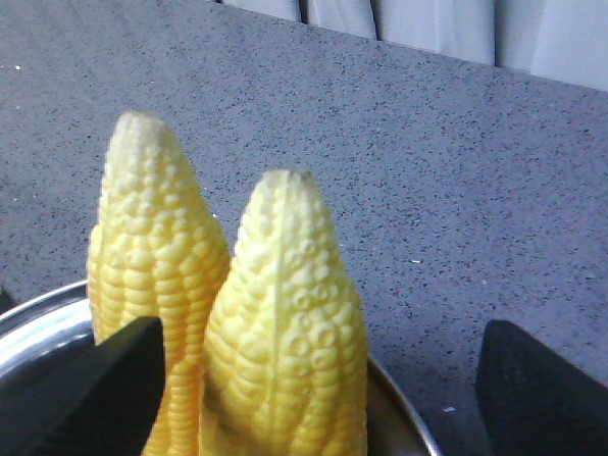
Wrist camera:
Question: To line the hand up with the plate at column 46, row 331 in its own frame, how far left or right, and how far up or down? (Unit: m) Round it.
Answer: left 0.11 meters and down 0.04 meters

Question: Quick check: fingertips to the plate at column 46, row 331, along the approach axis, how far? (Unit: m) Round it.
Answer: 0.08 meters

